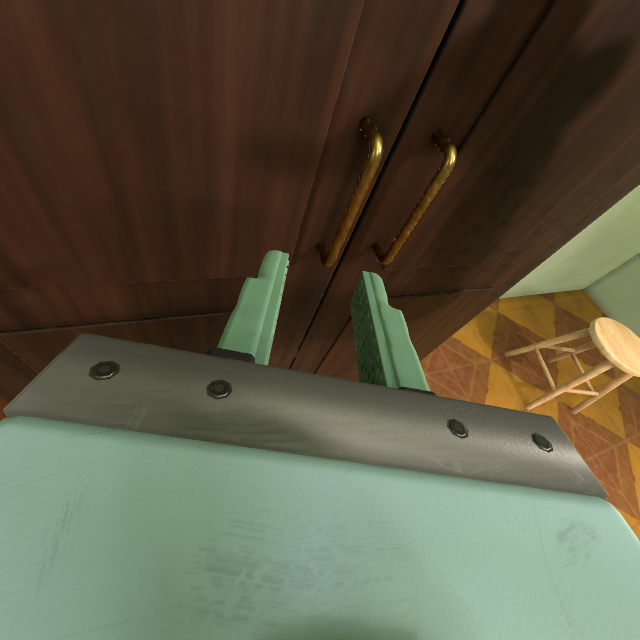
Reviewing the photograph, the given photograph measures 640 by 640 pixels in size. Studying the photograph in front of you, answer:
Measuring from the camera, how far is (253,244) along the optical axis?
350 millimetres

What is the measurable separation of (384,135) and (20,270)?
0.369m

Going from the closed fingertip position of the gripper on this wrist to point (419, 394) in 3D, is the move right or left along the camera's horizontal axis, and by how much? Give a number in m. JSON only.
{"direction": "right", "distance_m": 0.023}

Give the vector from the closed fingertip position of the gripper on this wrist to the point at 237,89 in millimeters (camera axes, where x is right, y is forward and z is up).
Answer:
(-60, 67, 145)

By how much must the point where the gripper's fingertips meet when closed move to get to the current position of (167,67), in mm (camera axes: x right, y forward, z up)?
(-99, 46, 143)

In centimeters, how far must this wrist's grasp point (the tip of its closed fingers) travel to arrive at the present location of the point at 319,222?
22.8

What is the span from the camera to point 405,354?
0.335 ft

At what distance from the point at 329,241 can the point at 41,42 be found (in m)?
0.283

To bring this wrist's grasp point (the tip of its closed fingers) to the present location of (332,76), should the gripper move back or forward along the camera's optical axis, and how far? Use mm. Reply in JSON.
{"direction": "forward", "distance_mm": 78}

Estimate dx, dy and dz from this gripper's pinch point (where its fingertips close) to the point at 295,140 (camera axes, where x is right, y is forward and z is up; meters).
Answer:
(-0.022, 0.111, 0.134)

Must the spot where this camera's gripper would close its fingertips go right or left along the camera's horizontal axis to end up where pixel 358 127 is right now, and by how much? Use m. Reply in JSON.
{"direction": "right", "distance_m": 0.034}

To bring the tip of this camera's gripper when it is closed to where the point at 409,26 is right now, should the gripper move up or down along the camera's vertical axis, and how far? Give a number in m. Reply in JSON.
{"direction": "up", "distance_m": 0.194}

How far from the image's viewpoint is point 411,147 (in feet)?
1.015

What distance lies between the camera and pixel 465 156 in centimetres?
33.2

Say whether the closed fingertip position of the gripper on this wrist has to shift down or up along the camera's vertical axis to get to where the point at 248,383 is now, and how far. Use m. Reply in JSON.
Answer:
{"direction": "down", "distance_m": 0.033}

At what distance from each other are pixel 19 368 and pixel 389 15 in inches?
23.03

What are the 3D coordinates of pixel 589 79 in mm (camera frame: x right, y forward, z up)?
(262, 297, 234)

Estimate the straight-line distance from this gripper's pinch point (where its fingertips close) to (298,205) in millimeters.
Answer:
199

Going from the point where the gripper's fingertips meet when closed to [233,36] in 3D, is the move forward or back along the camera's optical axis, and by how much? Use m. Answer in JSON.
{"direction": "forward", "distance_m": 0.043}

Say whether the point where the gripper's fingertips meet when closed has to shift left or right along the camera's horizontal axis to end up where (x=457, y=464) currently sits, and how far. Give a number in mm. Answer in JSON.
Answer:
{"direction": "right", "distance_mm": 26}
